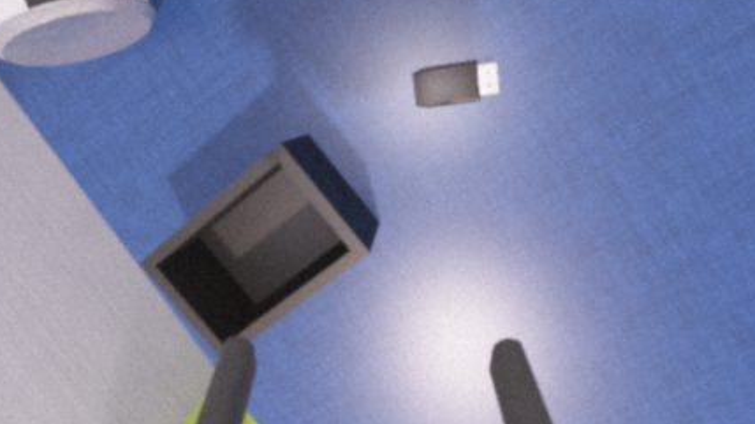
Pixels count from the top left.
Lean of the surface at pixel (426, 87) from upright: 86 deg
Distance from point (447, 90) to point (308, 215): 4 inches
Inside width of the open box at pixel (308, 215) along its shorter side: 2 inches
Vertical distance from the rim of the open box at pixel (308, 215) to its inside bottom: 2 inches
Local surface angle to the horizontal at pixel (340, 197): 90 deg
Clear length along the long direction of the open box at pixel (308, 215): 3 inches
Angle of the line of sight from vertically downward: 15 deg
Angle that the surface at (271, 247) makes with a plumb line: 90 deg
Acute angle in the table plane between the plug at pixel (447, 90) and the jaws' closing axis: 7 deg
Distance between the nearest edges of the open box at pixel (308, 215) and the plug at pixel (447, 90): 2 inches
